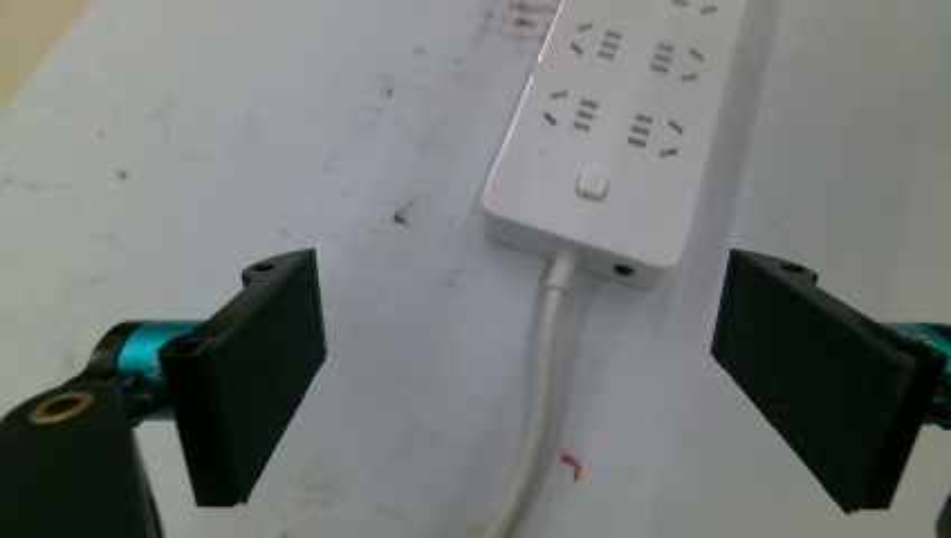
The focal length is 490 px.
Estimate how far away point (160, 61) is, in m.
0.280
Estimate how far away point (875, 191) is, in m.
0.228
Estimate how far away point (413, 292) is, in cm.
22.5
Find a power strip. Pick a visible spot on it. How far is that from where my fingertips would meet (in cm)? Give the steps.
Where the fingertips would meet: pixel (517, 301), depth ≈ 11.4 cm
Power strip: pixel (593, 189), depth ≈ 20.3 cm
Ahead = object depth - fingertip depth = 20.3 - 11.4 = 8.9 cm
Right of the fingertips ≈ 3.9 cm
Down from the fingertips ≈ -4.1 cm
Distance = √(ahead² + right² + down²) = √(8.9² + 3.9² + (-4.1)²) = 10.5 cm
